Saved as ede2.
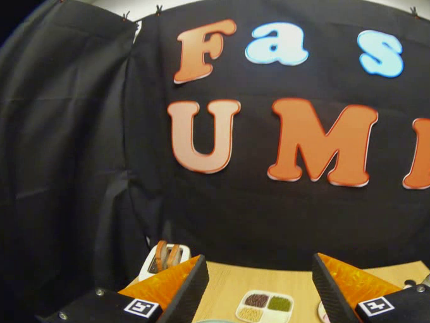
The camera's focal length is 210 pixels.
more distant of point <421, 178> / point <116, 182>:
point <116, 182>
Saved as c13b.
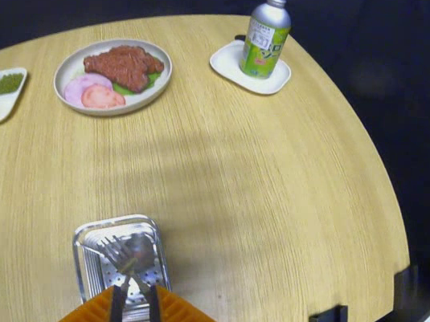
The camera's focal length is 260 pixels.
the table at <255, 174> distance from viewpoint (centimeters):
35.2
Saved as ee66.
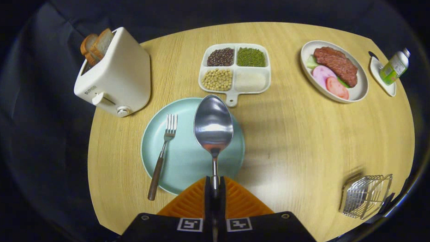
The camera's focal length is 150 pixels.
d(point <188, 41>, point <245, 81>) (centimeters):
26.0
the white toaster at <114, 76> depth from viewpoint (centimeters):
21.6
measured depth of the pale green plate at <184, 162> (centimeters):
27.9
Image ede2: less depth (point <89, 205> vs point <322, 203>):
point <322, 203>
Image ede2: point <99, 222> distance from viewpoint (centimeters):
81.7
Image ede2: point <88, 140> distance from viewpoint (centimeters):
78.6
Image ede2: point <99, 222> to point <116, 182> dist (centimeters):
23.2
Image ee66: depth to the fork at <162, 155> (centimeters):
26.6
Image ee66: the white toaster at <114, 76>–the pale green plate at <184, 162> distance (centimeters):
22.5
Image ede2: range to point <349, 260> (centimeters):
63.6
